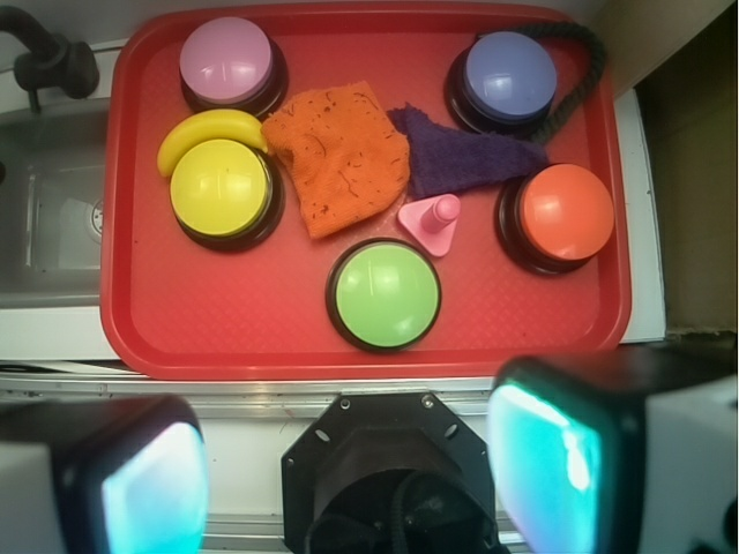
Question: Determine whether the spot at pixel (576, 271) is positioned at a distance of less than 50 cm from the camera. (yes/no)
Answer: yes

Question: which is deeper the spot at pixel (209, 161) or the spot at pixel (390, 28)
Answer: the spot at pixel (390, 28)

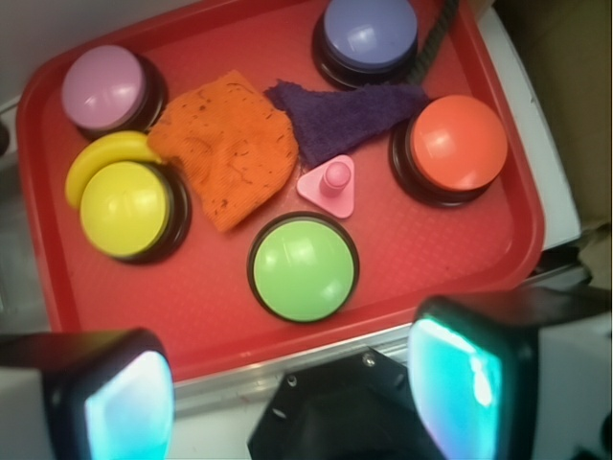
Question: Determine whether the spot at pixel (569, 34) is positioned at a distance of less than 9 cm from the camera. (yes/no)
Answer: no

